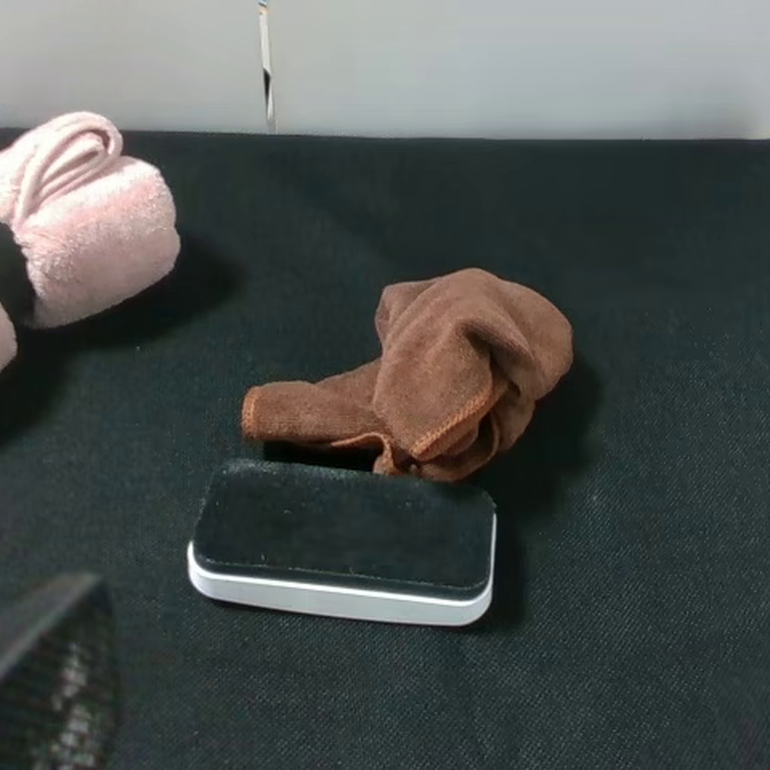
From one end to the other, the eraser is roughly 0.12 m.
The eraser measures 0.06 m across.
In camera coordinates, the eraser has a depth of 0.41 m.
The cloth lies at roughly 0.41 m from the camera.
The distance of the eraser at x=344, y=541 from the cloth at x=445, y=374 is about 0.08 m.
